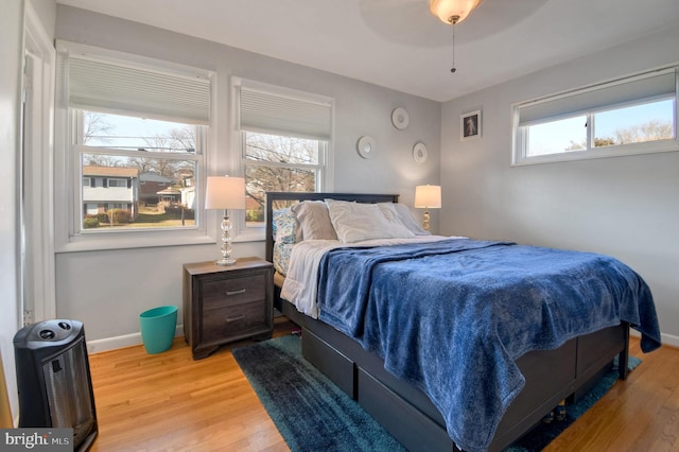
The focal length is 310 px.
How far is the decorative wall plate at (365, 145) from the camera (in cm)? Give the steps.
Opposite edges: (366, 135), (366, 159)
True span ≈ 27.9 cm
Apparent span = 159 − 135 = 24 px
Depth = focal length × true span / apparent span = 310 × 27.9 / 24 = 360.4 cm
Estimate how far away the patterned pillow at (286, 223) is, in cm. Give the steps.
Opposite edges: (285, 207), (285, 244)
True span ≈ 32.4 cm
Apparent span = 244 − 207 = 37 px
Depth = focal length × true span / apparent span = 310 × 32.4 / 37 = 271.5 cm
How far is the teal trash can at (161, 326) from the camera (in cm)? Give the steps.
Opposite edges: (158, 306), (158, 353)
True span ≈ 35.4 cm
Apparent span = 353 − 306 = 47 px
Depth = focal length × true span / apparent span = 310 × 35.4 / 47 = 233.5 cm
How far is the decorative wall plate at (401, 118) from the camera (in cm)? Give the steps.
Opposite edges: (400, 107), (400, 130)
True span ≈ 28.7 cm
Apparent span = 130 − 107 = 23 px
Depth = focal length × true span / apparent span = 310 × 28.7 / 23 = 386.8 cm
